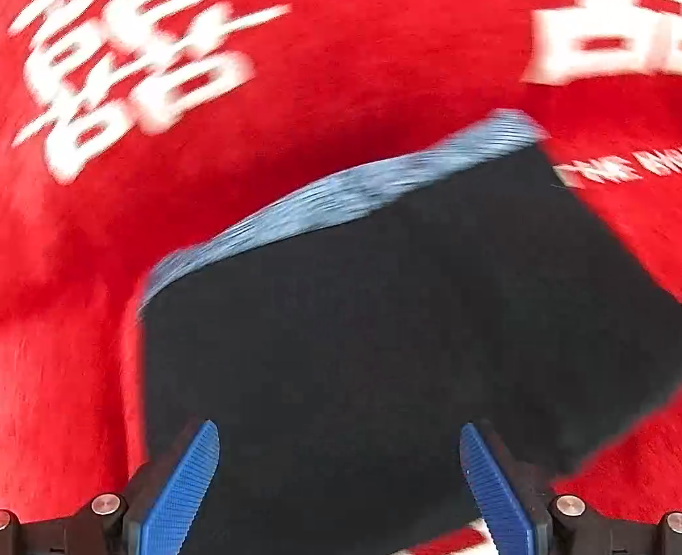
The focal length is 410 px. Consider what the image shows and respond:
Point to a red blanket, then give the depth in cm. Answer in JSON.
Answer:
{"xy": [5, 274], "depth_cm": 26.8}

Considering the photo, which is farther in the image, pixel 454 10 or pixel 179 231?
pixel 179 231

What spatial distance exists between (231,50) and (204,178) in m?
0.100

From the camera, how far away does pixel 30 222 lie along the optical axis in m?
0.246

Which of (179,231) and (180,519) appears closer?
(180,519)

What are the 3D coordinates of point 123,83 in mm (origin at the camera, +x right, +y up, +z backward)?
(-134, 124, -207)

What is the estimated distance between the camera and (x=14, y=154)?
21.2cm

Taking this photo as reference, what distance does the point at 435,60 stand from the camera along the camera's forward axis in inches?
9.91

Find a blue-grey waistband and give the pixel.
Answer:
(354, 189)

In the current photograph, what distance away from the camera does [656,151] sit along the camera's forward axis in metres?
0.308

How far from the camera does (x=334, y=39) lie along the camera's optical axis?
0.730ft

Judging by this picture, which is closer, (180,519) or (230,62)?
(180,519)

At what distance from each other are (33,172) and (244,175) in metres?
0.162

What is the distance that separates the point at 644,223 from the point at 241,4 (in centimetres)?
33.4

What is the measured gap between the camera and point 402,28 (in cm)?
22.7

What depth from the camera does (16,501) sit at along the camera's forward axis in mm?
222

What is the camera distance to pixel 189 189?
0.931ft

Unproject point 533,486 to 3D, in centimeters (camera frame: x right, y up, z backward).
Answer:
(4.3, -4.5, -7.4)

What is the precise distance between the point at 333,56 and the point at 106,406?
315 mm
